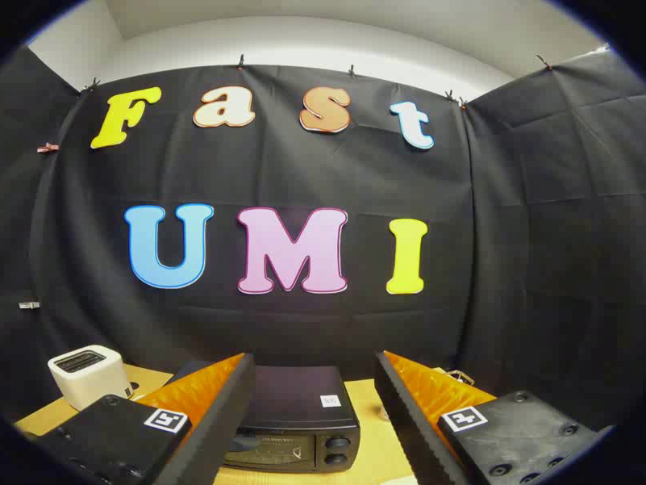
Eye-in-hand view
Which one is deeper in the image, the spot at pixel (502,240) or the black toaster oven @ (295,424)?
spot at pixel (502,240)
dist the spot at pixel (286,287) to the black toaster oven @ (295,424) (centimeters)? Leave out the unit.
57.5
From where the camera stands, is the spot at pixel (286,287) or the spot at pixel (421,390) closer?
spot at pixel (421,390)
